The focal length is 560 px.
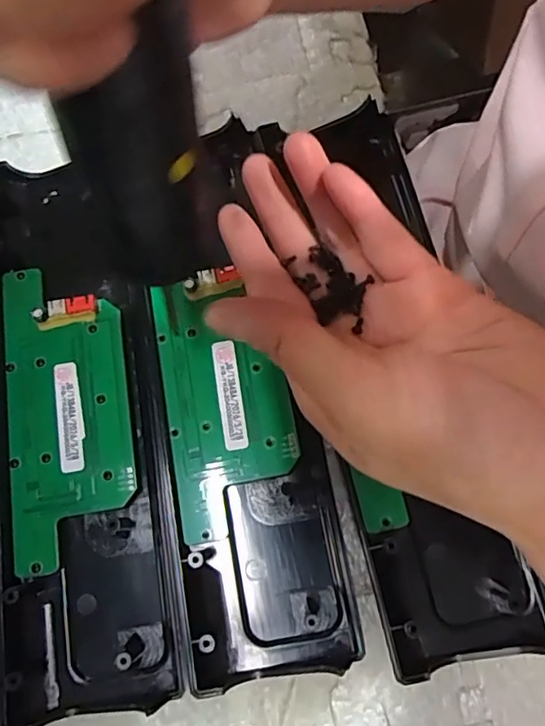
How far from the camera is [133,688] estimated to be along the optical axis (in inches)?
8.51

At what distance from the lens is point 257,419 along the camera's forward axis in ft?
0.796

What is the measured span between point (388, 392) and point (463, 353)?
1.52 inches

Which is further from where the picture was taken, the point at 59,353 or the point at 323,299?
the point at 59,353

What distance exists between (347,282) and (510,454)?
82 millimetres

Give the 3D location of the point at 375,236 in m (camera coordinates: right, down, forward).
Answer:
(0.035, -0.043, 0.193)

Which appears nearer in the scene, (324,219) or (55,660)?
(324,219)

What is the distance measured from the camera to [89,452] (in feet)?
0.788

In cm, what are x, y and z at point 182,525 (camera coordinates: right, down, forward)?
(-3.7, 6.8, 23.0)

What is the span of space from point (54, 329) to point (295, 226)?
124mm

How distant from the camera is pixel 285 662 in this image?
0.222 metres

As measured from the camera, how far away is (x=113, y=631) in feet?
0.743

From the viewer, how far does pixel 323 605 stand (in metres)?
0.230

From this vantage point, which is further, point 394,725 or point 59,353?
point 59,353

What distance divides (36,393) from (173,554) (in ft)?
0.311

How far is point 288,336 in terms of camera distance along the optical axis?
163 millimetres

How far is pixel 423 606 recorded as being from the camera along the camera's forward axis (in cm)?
23.4

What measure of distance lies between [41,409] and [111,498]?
0.169 feet

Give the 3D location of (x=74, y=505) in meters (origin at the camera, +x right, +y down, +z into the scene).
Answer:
(-0.085, 0.061, 0.234)

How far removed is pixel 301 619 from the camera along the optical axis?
0.744 ft

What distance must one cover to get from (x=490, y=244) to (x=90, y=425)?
0.181 metres
